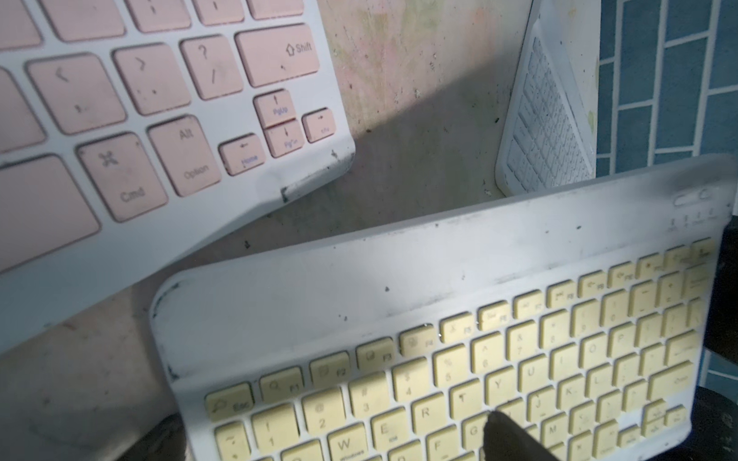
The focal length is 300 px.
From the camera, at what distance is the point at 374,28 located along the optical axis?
0.450ft

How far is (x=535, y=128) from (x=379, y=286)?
0.251 m

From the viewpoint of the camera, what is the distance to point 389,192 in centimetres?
15.2

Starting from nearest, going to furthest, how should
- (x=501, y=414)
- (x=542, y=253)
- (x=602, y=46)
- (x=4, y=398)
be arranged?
1. (x=4, y=398)
2. (x=501, y=414)
3. (x=542, y=253)
4. (x=602, y=46)

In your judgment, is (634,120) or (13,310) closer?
(13,310)

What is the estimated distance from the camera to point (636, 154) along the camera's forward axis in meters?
0.509

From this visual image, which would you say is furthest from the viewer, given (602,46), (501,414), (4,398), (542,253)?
(602,46)

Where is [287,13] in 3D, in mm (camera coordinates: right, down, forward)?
(-29, -70, 105)

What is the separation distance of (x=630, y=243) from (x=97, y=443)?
0.650ft

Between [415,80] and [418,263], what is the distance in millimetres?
100

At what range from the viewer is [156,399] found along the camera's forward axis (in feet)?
0.269

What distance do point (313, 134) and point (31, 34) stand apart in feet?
0.252

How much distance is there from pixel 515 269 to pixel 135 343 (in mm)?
127

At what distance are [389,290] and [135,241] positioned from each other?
2.93 inches

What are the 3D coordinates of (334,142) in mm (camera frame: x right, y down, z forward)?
(-15, -33, 124)

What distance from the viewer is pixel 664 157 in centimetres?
49.4

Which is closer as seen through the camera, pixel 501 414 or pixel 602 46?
pixel 501 414

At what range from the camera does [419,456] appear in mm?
116

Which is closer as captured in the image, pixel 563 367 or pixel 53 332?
pixel 53 332

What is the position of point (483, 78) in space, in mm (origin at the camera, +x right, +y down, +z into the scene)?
(72, -92, 212)

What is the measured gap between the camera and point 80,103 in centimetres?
6.7

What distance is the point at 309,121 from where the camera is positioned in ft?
0.377

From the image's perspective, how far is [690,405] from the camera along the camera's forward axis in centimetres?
18.6
